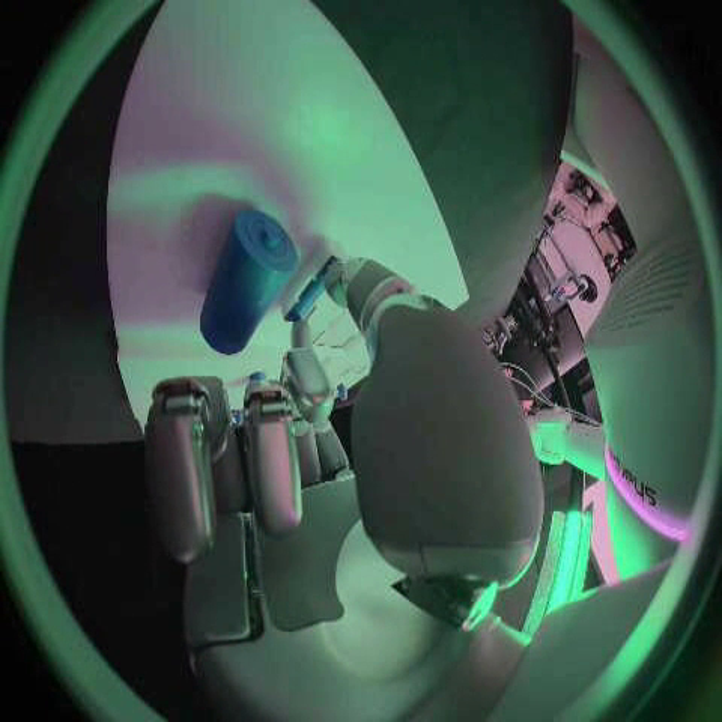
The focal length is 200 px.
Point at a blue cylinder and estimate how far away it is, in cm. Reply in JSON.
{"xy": [244, 280], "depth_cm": 7.6}
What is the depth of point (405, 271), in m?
0.174
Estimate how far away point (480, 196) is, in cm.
13.2
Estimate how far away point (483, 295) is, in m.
0.333
